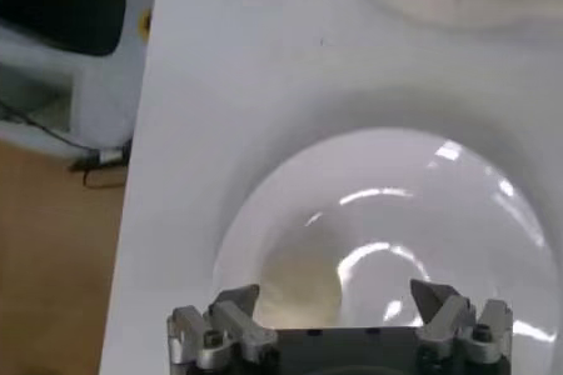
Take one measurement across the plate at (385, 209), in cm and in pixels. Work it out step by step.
Real size ~ 30.2 cm
Edge pixels: (252, 193), (558, 308)
Apparent size = sqrt((558 - 252)**2 + (308 - 193)**2) = 327 px
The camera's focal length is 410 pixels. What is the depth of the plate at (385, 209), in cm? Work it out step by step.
Depth = focal length * real size / apparent size = 410 * 30.2 / 327 = 37.9 cm
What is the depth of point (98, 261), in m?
1.126
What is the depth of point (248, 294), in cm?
20.4
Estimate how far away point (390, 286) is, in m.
0.393
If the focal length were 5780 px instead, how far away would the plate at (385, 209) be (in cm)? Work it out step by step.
Depth = focal length * real size / apparent size = 5780 * 30.2 / 327 = 533.8 cm
